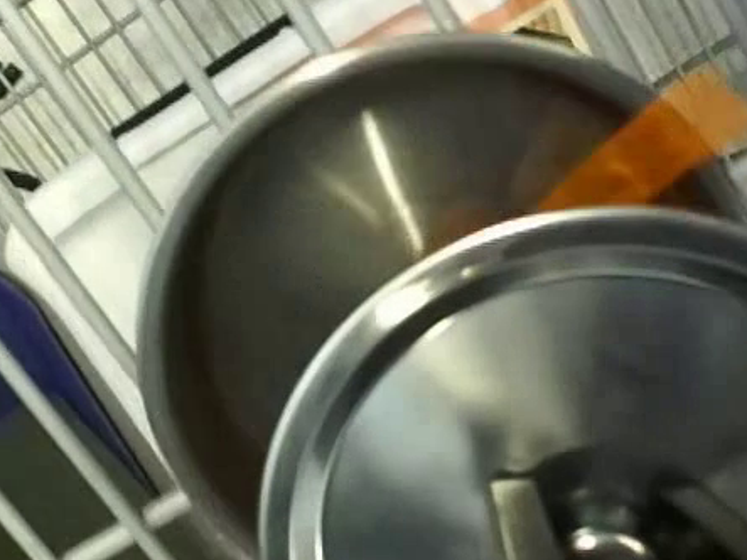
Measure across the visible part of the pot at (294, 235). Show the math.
Physical size ~ 8.6 cm
Edges: (155, 437), (514, 36)
Size in pixels = sqrt((514 - 155)**2 + (437 - 36)**2) = 538 px
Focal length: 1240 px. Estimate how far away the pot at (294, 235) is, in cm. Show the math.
Distance = focal length * physical size / size in pixels = 1240 * 8.6 / 538 = 19.8 cm
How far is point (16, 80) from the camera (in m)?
0.867
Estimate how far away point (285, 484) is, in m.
0.181
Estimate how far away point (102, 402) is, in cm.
65.8
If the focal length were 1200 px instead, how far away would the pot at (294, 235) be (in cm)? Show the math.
Distance = focal length * physical size / size in pixels = 1200 * 8.6 / 538 = 19.2 cm
